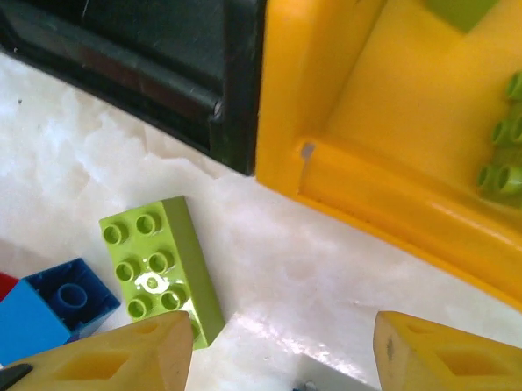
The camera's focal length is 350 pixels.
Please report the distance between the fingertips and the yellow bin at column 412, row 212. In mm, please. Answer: 48 millimeters.
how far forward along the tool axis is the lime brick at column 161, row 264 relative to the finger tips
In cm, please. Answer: 4.6 centimeters.
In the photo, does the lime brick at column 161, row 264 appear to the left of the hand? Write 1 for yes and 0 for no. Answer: 1
